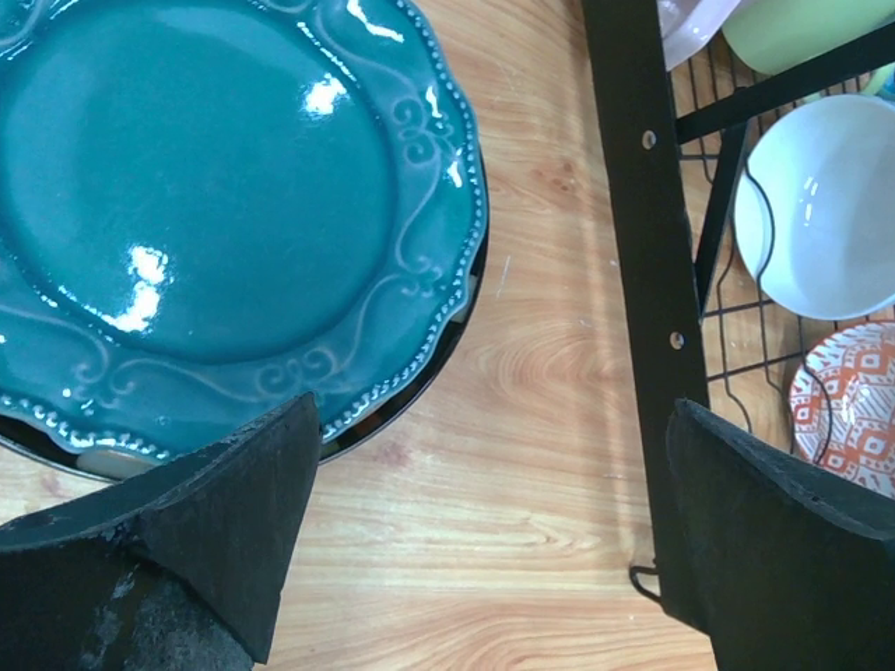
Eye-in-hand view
**Question:** From the tips of the fingers, how far is it to the teal plate located at <175, 210>?
**Answer:** 146 millimetres

